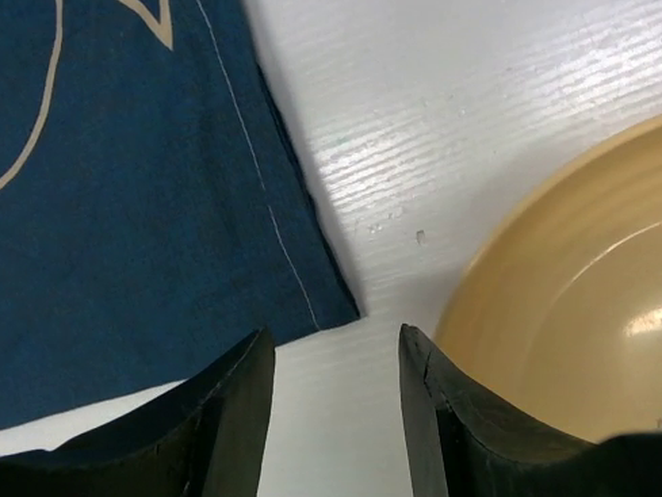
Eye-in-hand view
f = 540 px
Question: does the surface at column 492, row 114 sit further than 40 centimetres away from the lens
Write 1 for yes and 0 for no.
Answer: 0

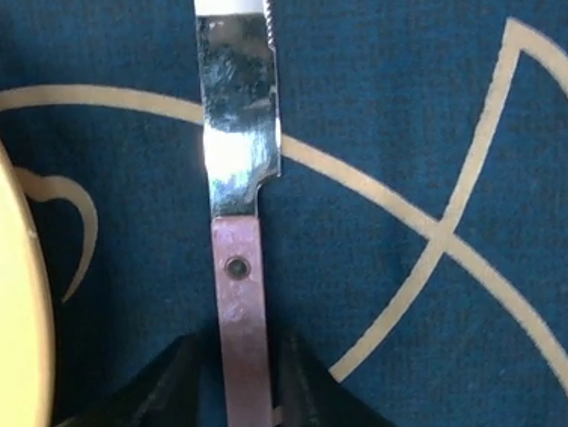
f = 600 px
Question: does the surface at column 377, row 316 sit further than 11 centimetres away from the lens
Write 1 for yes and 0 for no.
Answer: 1

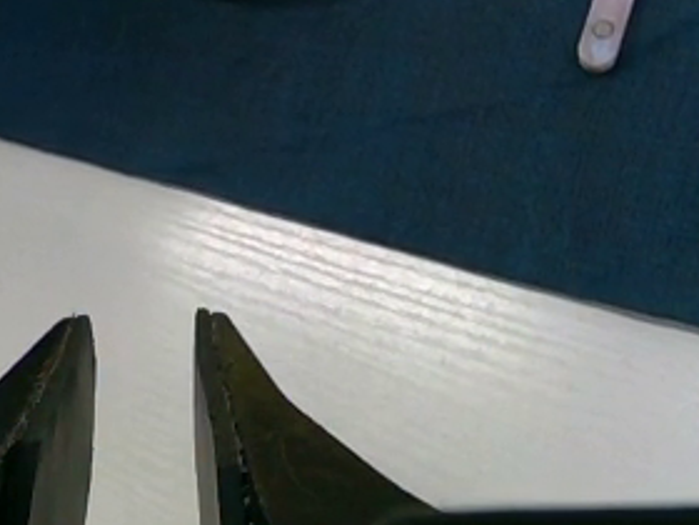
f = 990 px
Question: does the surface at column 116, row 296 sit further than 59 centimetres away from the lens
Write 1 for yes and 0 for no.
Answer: 0

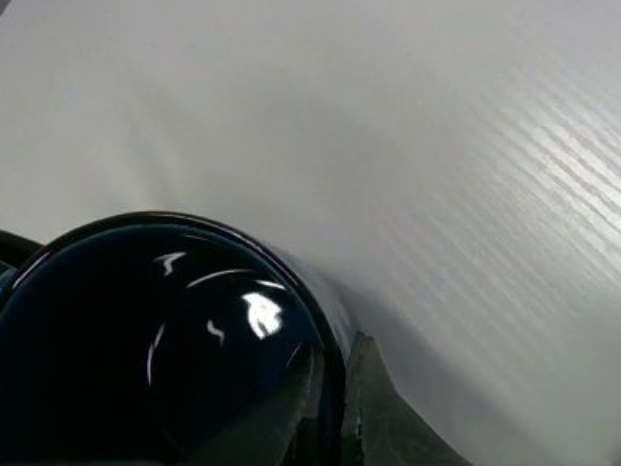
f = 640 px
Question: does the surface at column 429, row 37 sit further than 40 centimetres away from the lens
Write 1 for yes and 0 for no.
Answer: 0

